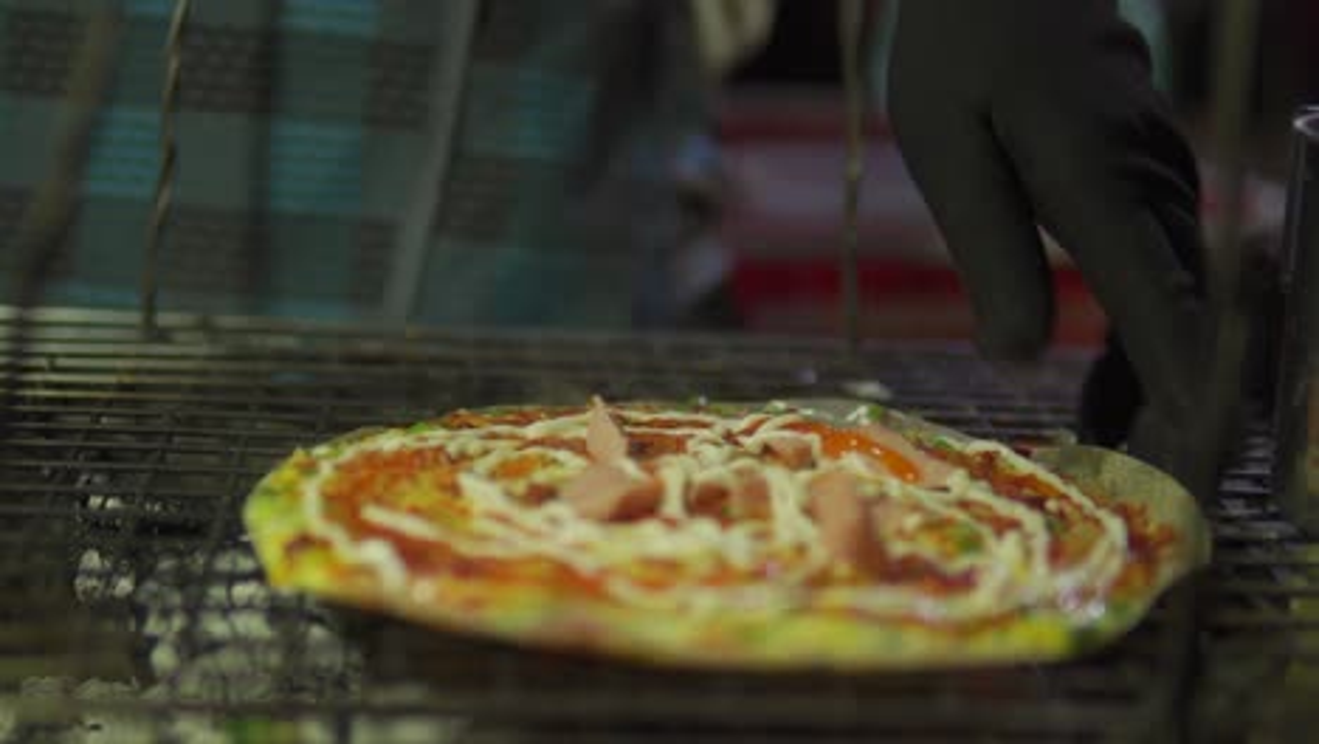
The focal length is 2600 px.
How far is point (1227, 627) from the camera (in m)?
0.553
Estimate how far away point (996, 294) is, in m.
0.602
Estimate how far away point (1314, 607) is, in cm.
56.9
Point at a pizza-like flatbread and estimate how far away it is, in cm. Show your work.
Position in the image: (728, 534)
Edge pixels: (246, 517), (1202, 550)
Apparent size = √((1202 − 246)² + (550 − 517)²) = 957 px
Real size ≈ 20.5 cm
Depth = focal length × real size ÷ apparent size = 2600 × 20.5 ÷ 957 = 55.7 cm
